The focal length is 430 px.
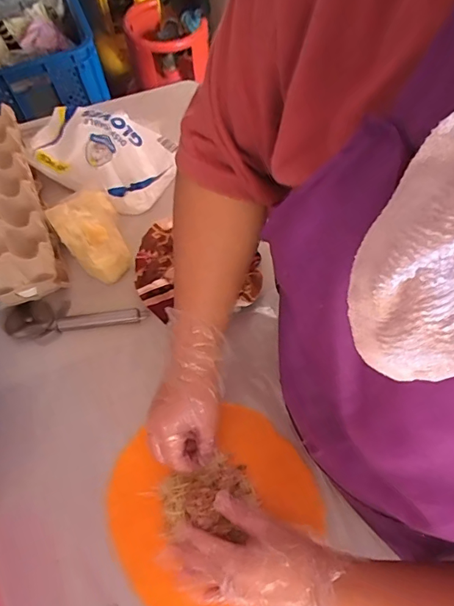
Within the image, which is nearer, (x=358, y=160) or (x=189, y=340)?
(x=358, y=160)

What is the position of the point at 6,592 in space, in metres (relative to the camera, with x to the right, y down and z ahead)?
(-0.221, 0.292, 0.395)

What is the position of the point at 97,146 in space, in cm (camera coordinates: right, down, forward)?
(-18.6, -21.4, 65.4)

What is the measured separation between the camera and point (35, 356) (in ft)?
1.800

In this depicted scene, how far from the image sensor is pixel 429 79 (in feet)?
0.587

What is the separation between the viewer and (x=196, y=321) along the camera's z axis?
16.46 inches

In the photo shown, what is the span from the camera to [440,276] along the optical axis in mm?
126

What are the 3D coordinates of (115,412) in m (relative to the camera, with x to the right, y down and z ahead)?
(-0.139, 0.142, 0.519)

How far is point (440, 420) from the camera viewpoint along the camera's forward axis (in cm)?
16.8

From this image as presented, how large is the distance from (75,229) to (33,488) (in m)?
0.317

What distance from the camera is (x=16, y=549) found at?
423mm

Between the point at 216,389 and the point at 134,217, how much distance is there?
0.331 meters

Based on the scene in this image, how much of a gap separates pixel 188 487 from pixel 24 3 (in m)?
1.444

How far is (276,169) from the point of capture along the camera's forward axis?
0.270 m

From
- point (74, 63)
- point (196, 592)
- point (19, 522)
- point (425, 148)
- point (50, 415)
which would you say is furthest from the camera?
point (74, 63)

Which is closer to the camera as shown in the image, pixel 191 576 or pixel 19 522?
pixel 191 576

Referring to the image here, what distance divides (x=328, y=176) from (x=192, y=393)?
260 mm

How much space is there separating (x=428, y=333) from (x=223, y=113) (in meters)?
0.274

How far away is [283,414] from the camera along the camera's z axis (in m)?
0.518

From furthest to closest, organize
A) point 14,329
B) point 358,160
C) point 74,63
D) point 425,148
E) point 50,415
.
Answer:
1. point 74,63
2. point 14,329
3. point 50,415
4. point 358,160
5. point 425,148

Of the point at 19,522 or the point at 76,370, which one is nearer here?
the point at 19,522

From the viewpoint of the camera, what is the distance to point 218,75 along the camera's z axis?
34.1cm

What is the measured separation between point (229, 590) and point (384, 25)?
399mm
